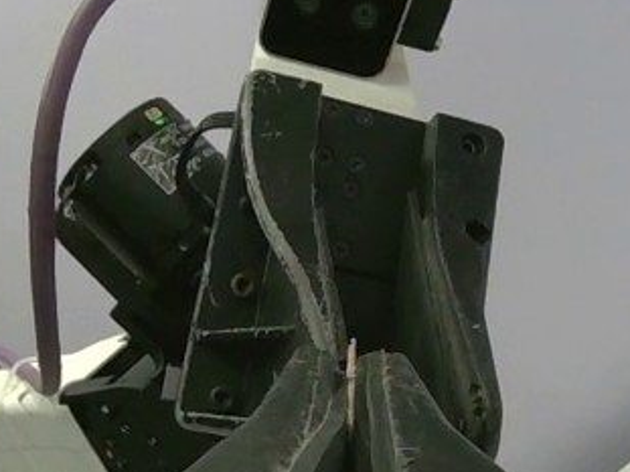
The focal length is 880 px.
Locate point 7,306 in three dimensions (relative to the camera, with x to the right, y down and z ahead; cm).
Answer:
(-25.5, 5.9, 74.6)

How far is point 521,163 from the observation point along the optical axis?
76.9cm

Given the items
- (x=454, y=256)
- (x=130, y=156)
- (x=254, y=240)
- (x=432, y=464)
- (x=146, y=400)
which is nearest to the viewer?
(x=432, y=464)

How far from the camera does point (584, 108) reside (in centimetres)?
76.9

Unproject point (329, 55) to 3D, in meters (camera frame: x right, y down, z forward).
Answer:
(0.005, -0.057, 0.283)

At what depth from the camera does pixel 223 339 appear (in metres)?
0.23

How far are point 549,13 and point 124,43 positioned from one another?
0.36 meters

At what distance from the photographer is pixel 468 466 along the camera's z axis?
91 mm

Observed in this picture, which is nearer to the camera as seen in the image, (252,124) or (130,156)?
(252,124)

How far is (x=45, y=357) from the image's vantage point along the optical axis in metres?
0.40

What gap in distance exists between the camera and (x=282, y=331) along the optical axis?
0.22m

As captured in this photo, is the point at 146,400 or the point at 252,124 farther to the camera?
the point at 146,400

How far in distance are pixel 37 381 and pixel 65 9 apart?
40.4cm

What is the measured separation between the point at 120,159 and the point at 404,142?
0.378 ft

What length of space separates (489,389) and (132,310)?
20.4cm

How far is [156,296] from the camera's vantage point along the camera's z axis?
0.34 meters

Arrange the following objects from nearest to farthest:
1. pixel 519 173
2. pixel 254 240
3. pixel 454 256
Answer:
pixel 454 256
pixel 254 240
pixel 519 173

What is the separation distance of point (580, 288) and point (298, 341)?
0.62m

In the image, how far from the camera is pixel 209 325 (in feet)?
0.77

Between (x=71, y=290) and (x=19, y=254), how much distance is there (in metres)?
0.05

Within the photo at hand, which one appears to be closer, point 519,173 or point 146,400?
point 146,400

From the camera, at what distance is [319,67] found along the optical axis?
0.29 meters

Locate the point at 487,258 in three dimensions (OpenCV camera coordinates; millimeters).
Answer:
(46, 6, 230)
